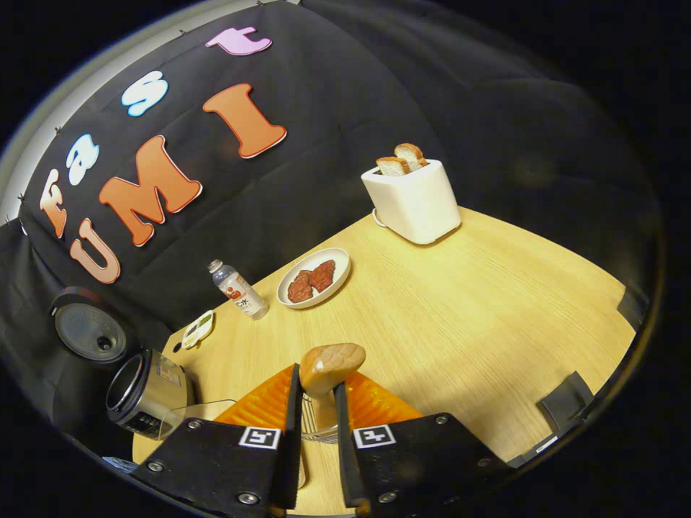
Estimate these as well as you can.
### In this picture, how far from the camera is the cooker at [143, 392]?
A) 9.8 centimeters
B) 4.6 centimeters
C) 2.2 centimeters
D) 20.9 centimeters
D) 20.9 centimeters

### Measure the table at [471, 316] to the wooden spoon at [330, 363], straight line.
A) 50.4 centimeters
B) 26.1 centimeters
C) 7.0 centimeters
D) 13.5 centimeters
B) 26.1 centimeters

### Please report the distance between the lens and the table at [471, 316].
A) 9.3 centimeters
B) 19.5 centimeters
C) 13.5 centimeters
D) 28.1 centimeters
D) 28.1 centimeters

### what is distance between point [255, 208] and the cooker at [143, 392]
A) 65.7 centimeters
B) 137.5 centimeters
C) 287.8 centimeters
A) 65.7 centimeters

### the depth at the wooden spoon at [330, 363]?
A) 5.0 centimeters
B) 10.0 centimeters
B) 10.0 centimeters

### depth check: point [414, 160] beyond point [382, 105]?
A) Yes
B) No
B) No

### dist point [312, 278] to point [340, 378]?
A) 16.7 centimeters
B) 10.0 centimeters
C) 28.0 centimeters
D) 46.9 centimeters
D) 46.9 centimeters

